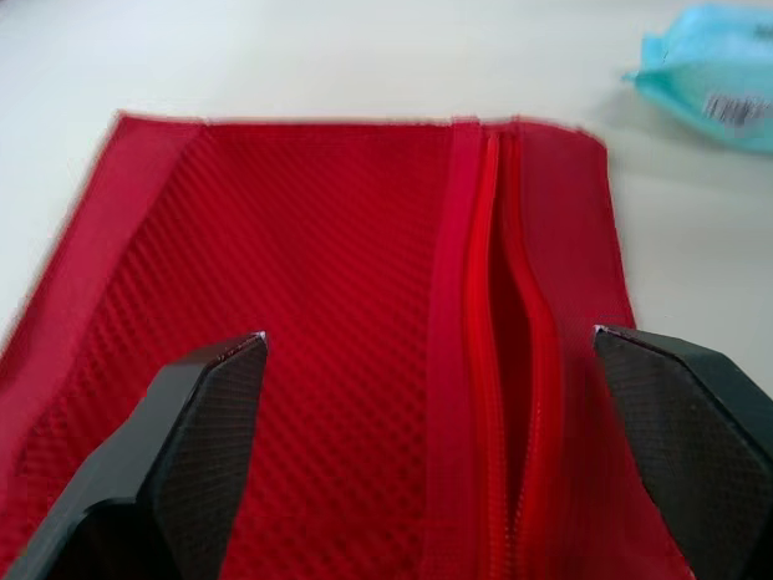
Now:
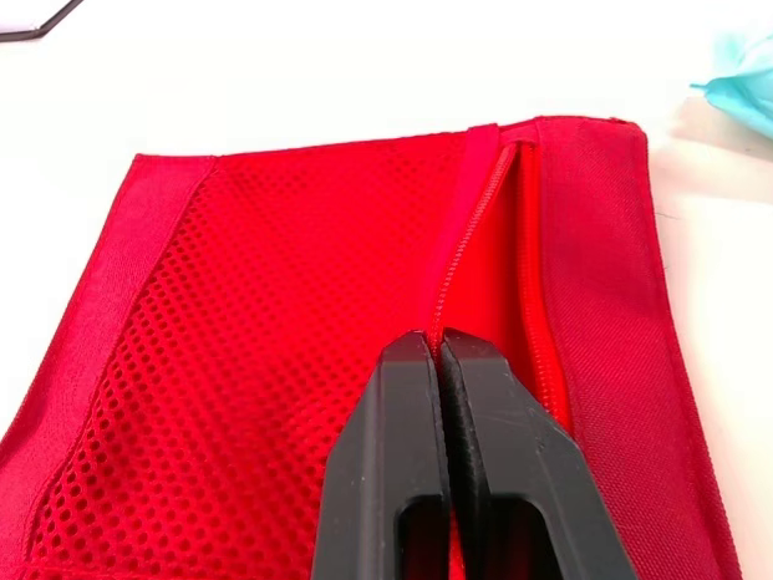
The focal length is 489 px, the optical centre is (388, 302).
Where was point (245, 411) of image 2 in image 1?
hidden
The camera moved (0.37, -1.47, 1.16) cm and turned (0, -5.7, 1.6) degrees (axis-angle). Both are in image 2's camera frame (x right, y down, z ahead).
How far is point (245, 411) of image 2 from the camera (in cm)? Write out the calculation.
Match in image 1: hidden, so can't triangulate
Depth ≈ 13.1 cm
